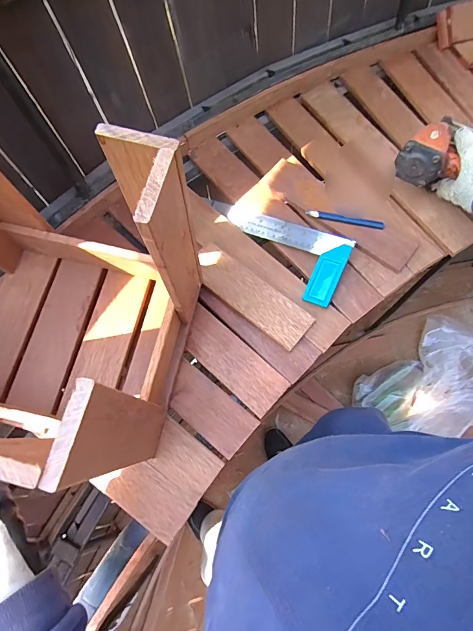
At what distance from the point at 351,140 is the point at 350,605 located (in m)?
0.68

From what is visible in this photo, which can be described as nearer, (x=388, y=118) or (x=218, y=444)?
(x=218, y=444)

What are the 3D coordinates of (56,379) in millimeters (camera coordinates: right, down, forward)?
(-247, 87, 493)

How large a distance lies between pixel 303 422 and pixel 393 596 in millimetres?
1141

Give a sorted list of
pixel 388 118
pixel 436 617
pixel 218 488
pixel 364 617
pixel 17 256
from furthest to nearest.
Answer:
pixel 218 488, pixel 388 118, pixel 17 256, pixel 364 617, pixel 436 617

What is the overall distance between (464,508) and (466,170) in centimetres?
48.9

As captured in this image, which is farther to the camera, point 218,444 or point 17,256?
point 17,256

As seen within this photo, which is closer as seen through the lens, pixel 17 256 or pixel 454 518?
pixel 454 518

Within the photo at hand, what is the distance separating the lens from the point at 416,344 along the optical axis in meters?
1.38

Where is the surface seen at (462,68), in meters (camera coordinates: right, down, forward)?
(0.458, -0.498, 0.730)

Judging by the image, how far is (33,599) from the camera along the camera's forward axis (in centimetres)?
29.6

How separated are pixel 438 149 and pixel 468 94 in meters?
0.32

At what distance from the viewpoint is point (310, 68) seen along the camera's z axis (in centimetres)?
70.0

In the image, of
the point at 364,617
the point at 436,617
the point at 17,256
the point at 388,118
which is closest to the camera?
the point at 436,617

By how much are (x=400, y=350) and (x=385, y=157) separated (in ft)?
3.06

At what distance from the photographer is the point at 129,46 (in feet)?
1.77

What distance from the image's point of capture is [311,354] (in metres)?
0.52

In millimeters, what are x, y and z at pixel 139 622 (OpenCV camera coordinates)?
(-282, 892, 1049)

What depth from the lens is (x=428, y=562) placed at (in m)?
0.18

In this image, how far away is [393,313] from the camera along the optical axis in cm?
135.7

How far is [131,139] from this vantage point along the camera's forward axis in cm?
28.0

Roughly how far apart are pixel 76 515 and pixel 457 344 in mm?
1352

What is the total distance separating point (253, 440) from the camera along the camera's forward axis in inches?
50.21
